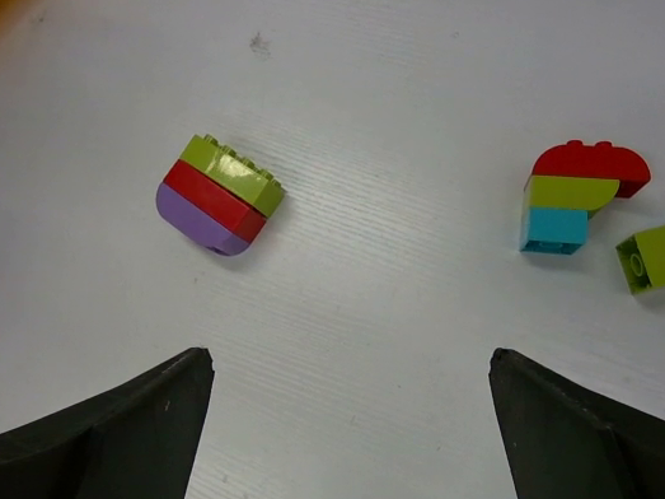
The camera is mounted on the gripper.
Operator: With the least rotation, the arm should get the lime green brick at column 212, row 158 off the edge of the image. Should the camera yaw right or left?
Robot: right
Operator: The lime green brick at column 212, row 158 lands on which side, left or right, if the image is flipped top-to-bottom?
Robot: left
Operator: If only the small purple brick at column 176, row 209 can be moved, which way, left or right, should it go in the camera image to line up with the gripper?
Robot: right
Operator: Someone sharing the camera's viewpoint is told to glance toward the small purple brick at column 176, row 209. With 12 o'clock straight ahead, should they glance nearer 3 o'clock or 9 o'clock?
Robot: 9 o'clock
